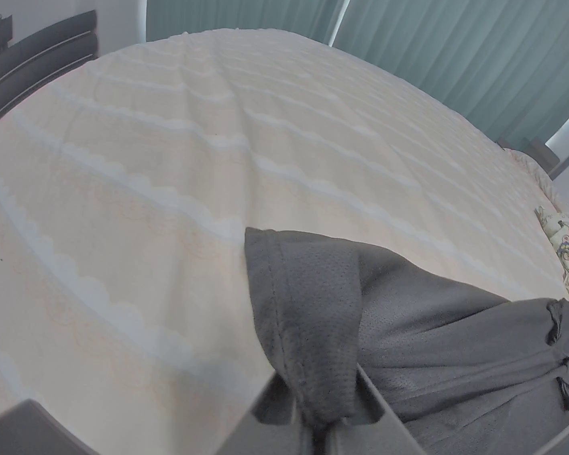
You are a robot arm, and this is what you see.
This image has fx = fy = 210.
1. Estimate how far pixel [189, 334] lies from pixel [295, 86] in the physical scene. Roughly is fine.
Somewhere around 370 millimetres.
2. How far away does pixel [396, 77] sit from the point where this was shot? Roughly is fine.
Roughly 781 millimetres.
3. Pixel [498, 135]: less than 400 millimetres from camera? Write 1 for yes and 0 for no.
0
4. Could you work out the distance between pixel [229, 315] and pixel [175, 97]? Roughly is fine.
They're about 257 millimetres apart.
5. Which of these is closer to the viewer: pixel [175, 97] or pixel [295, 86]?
The nearer one is pixel [175, 97].
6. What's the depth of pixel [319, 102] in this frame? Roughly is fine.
Approximately 291 millimetres.
